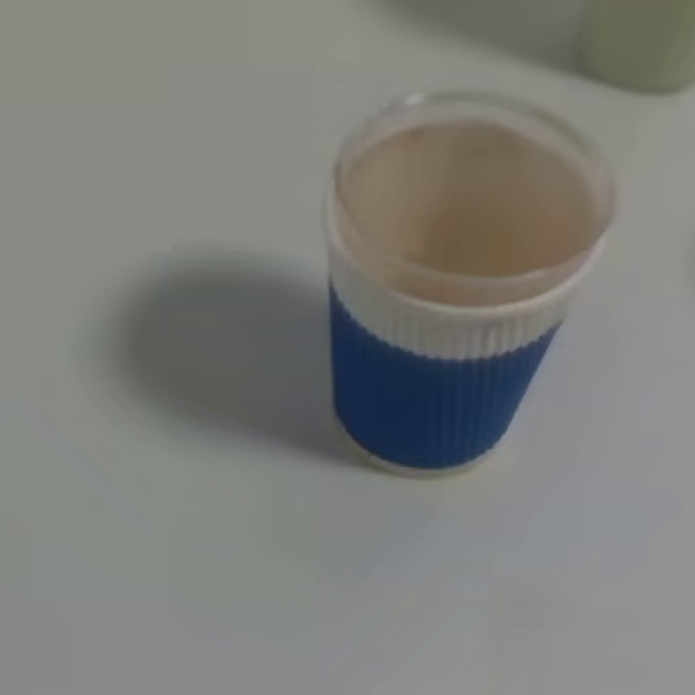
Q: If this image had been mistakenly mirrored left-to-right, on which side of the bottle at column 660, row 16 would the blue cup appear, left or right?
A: Right
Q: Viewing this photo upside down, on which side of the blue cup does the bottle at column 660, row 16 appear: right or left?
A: Left
